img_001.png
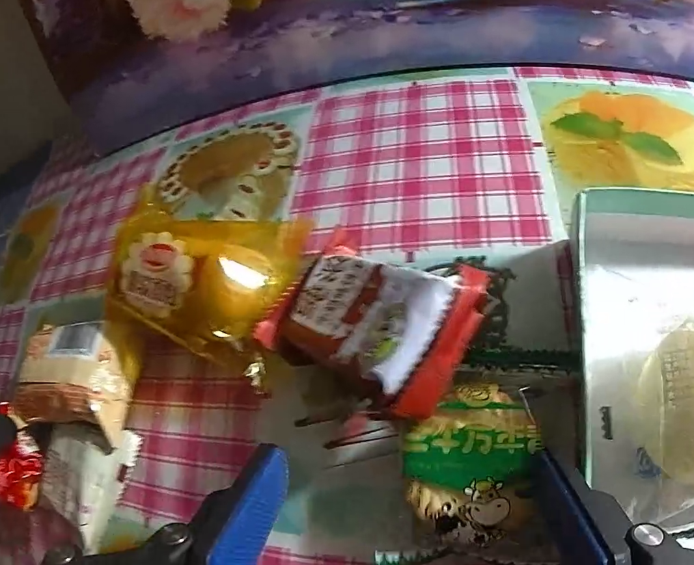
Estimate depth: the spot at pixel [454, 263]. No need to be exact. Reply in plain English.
I'd estimate 0.17 m.
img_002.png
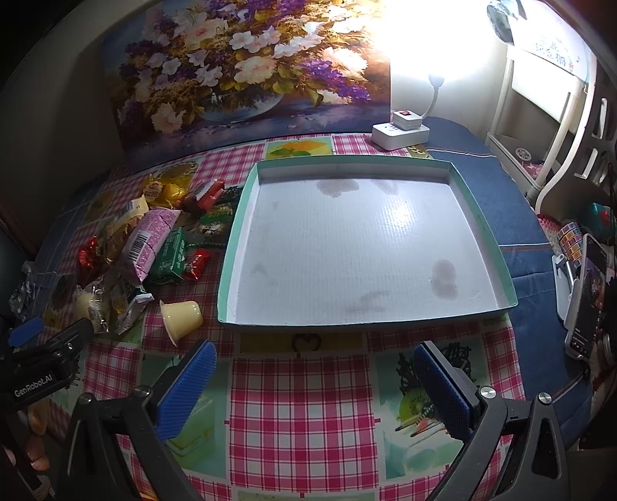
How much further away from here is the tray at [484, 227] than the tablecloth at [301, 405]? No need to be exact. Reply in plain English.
The tray at [484, 227] sits 0.05 m further back.
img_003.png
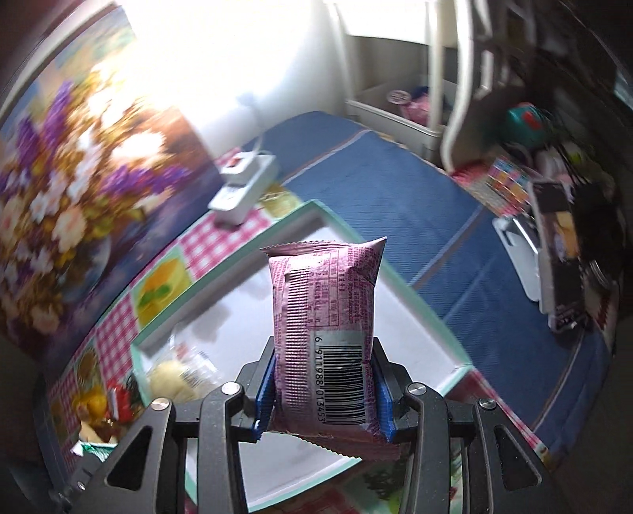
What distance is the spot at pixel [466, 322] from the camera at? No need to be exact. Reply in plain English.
It's 0.20 m away.
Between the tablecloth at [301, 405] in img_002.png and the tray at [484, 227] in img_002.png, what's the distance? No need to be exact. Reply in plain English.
The distance is about 0.28 m.
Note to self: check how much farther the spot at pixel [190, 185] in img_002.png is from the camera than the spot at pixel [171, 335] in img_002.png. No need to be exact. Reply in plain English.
The spot at pixel [190, 185] in img_002.png is 0.16 m farther back.
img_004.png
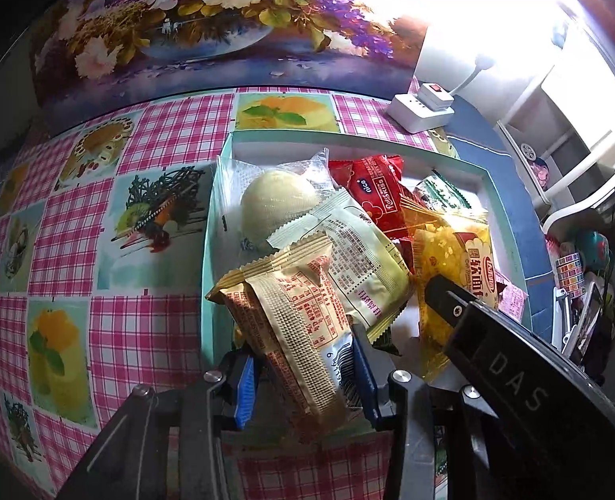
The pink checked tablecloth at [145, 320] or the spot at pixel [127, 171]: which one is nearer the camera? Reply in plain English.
Closer: the pink checked tablecloth at [145, 320]
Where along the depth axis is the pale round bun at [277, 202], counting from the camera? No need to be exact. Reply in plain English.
The depth is 0.15 m.
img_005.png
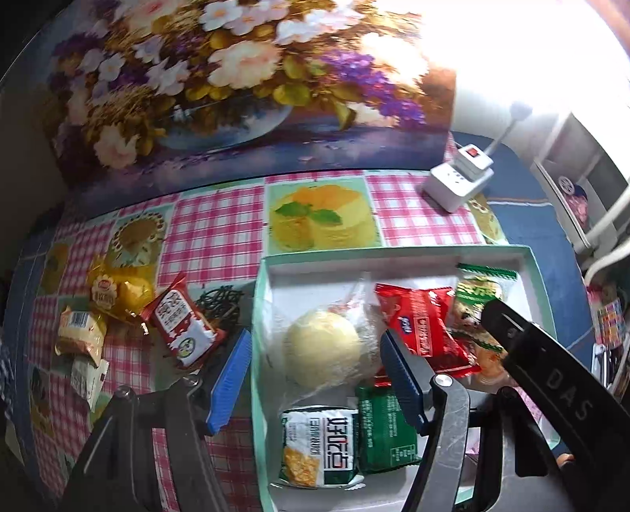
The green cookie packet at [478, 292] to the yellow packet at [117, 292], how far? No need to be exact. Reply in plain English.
They're about 0.33 m apart.
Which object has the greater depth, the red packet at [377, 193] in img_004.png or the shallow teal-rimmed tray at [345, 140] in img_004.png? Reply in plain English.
The more distant is the shallow teal-rimmed tray.
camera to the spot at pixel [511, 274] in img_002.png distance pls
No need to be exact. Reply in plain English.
The camera is 0.22 m from the spot at pixel [511, 274] in img_002.png.
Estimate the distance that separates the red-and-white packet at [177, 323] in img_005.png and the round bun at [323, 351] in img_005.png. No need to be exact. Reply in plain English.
Straight line: 0.13 m.
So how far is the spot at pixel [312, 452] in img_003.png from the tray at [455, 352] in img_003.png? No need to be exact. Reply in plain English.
Just about 0.15 m.
